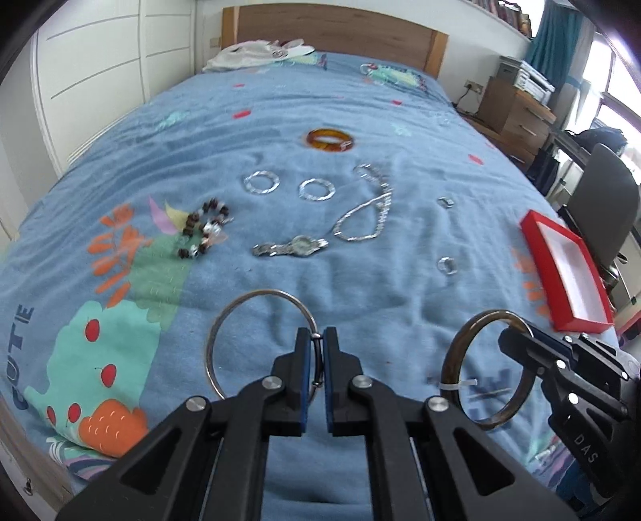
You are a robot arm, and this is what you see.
Query: Guess how far pixel (263, 114) is from the lens. I need it in cm. Tell me briefly.
Result: It's 42.5 centimeters away.
Query: Give me the depth of pixel (470, 109). I need it in cm. Tell me briefly.
Result: It's about 138.0 centimeters away.
Query: Looking at this photo, what's the depth of pixel (158, 200)? I need it in cm. Tell me briefly.
Result: It's 25.1 centimeters away.
Query: Along the viewing direction, how far away is pixel (465, 360)? I need it in cm. Tell me briefly.
Result: It's roughly 17.8 centimeters from the lens.
Query: Work out how far pixel (198, 202) is from pixel (465, 360). I need it in cm. Tell me briefly.
Result: I get 32.2 centimeters.
Query: Which sits further from the lens, pixel (198, 202) or pixel (519, 208)? Tell me briefly.
Result: Pixel (519, 208) lies farther out.
